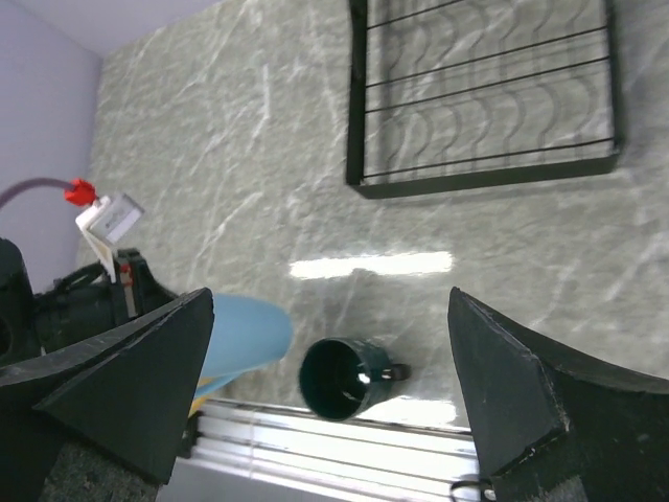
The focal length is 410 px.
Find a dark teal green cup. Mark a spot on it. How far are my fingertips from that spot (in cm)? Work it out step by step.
Where the fingertips would meet: pixel (327, 299), depth ≈ 14.9 cm
Dark teal green cup: pixel (347, 375), depth ≈ 50.3 cm
Forward = object depth − fingertip depth = 50.3 − 14.9 = 35.4 cm
Right of the fingertips ≈ 1.2 cm
Down from the fingertips ≈ 13.7 cm
Total distance = √(forward² + right² + down²) = √(35.4² + 1.2² + 13.7²) = 38.0 cm
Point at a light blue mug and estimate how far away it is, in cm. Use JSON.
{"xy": [252, 332], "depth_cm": 39.3}
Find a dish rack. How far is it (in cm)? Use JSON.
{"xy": [477, 93], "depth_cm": 50.7}
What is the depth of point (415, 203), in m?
0.521
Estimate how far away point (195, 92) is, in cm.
74.8
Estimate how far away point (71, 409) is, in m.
0.074
